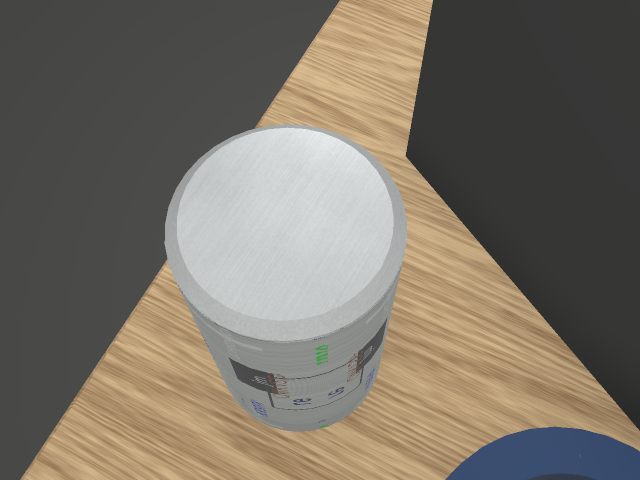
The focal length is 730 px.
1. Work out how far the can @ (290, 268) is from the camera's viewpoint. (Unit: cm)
18.7 cm
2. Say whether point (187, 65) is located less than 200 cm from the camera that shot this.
yes
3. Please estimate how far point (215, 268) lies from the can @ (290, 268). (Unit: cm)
1.9 cm
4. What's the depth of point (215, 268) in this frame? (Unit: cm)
18.8 cm
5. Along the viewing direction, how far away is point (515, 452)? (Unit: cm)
26.2 cm
